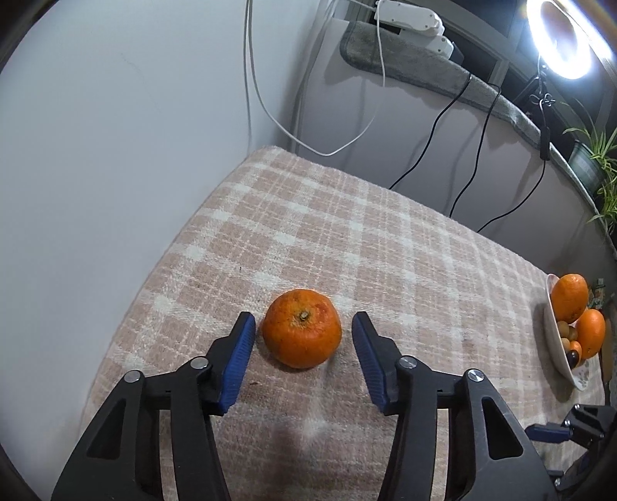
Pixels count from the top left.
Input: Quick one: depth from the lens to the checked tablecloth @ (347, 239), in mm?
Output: The camera is separated from the checked tablecloth @ (347, 239) by 182 mm.
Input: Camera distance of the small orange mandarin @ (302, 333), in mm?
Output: Looking through the camera, the small orange mandarin @ (302, 333) is about 99 mm away.
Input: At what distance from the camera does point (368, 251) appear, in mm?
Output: Point (368, 251) lies at roughly 178 mm from the camera.
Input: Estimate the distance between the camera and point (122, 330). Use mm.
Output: Point (122, 330) appears at a camera distance of 99 mm.
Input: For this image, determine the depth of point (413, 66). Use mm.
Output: The z-distance from the camera to point (413, 66) is 247 mm.
